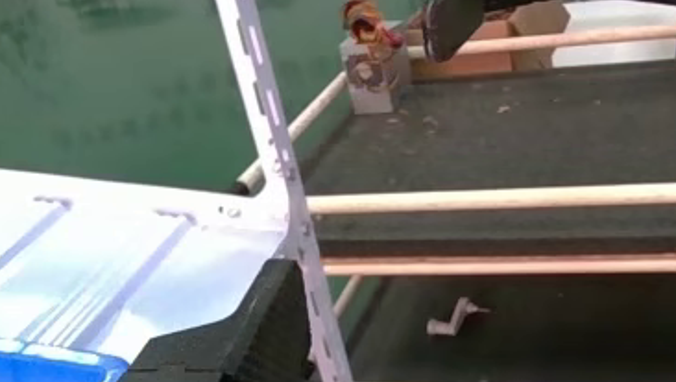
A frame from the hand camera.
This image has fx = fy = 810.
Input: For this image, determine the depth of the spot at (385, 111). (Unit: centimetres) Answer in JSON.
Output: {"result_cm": 168}
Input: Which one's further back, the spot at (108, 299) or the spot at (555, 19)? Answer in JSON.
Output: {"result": "spot at (555, 19)"}
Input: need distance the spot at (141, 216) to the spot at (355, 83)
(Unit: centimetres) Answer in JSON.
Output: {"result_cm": 102}
